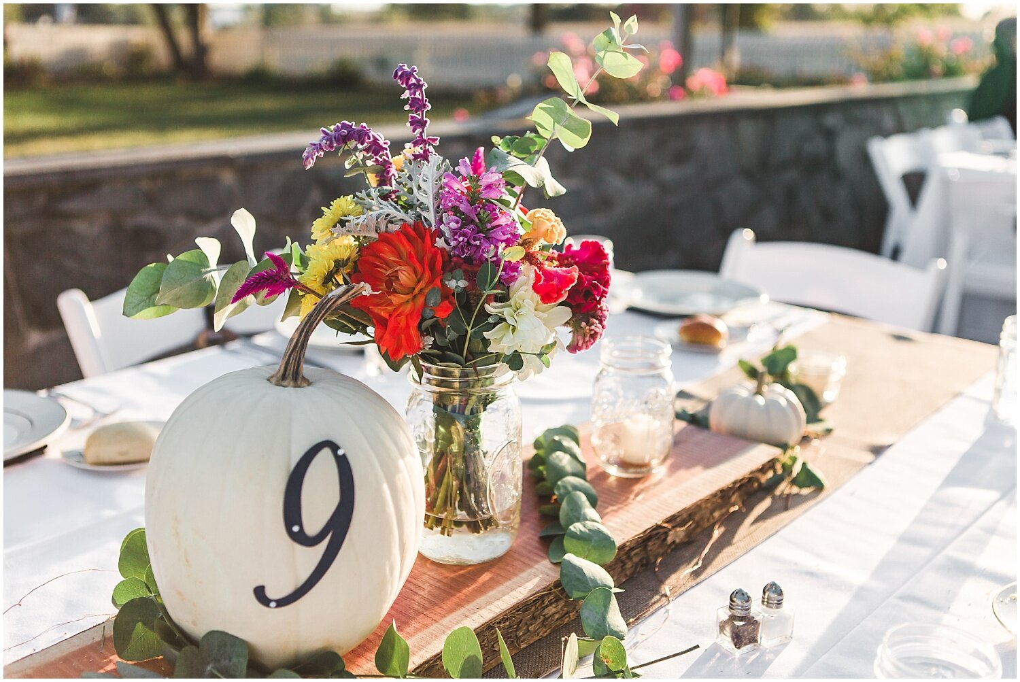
The mason jar candle holder at (634, 406) — real length, in m?
0.125 meters
Could you tell me how long the glass mason jar at (468, 461) is in the real world, in m?
0.146 meters
check: width of the glass mason jar at (468, 461) < 0.03 meters?
no
What's the depth of the floral bouquet at (434, 267) in this frame, in m?
0.936 meters
i need the depth for the mason jar candle holder at (634, 406)
Give it in m.
1.223 meters
